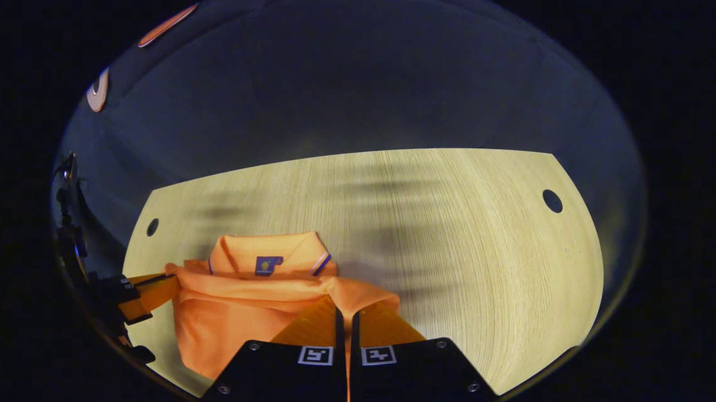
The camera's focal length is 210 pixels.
nearer item, the spot at pixel (252, 323) vs the spot at pixel (210, 133)	The spot at pixel (252, 323)
camera depth of the spot at pixel (266, 119)	25.1 centimetres
depth to the spot at pixel (459, 113)	24.5 centimetres
estimated depth of the spot at pixel (424, 193)	28.5 centimetres
real distance the spot at pixel (210, 133) to the spot at pixel (308, 103)	17.9 centimetres
depth at the spot at pixel (308, 103)	23.4 centimetres
the spot at pixel (188, 237)–the spot at pixel (424, 193) distance	41.1 centimetres
